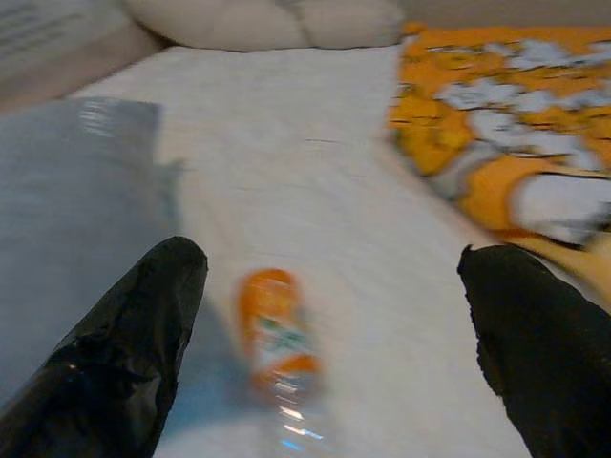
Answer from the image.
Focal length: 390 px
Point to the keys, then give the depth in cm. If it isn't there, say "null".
null
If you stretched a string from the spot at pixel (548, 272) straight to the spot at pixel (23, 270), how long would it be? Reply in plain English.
Estimated: 27.3 centimeters.
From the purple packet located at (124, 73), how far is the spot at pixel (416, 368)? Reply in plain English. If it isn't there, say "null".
null
